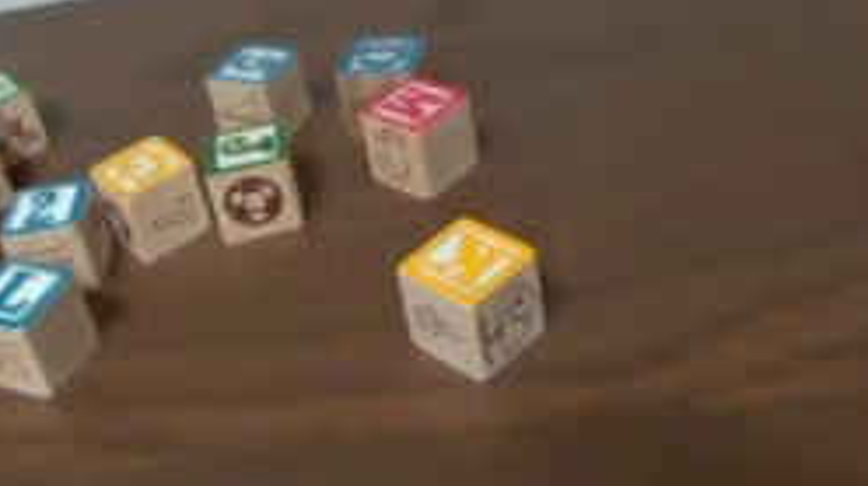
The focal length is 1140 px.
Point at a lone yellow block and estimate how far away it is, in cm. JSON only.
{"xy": [470, 291], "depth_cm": 31.5}
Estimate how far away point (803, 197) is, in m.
0.366
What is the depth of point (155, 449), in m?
0.335
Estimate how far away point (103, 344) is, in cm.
38.0
